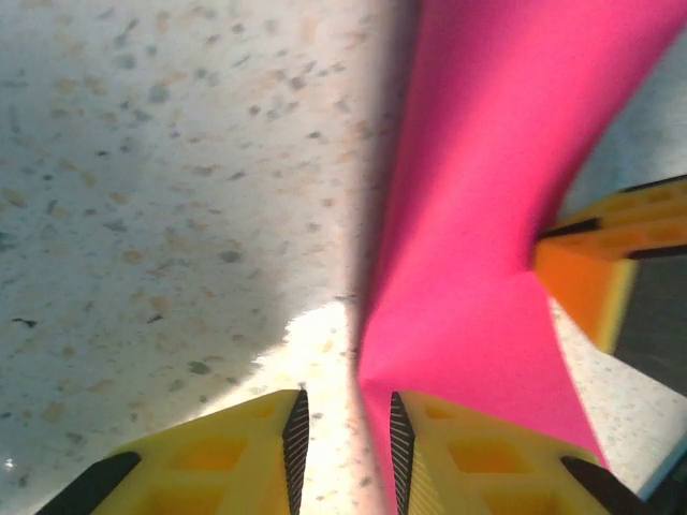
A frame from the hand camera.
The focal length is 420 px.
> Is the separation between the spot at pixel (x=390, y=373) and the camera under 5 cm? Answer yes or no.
No
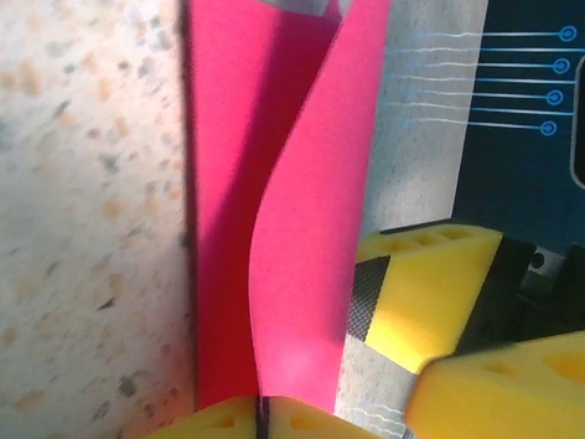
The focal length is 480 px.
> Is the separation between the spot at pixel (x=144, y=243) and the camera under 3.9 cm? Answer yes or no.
No
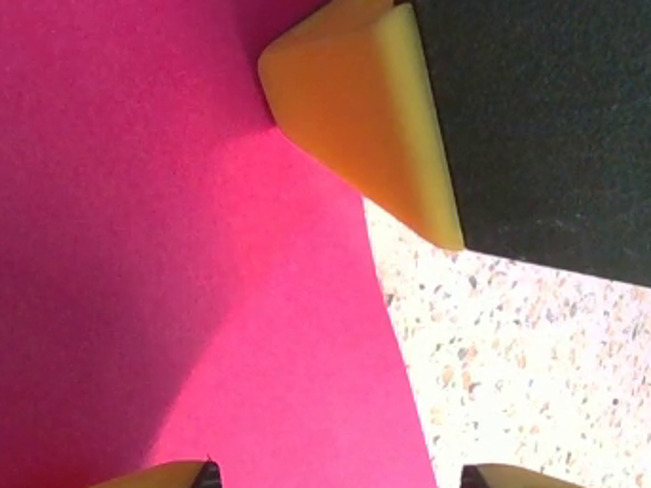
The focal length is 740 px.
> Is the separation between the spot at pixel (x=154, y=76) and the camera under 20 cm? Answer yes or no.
Yes
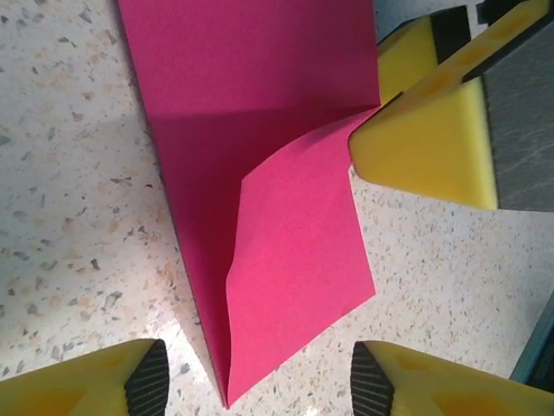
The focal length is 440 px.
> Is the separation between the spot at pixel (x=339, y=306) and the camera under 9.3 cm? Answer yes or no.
No
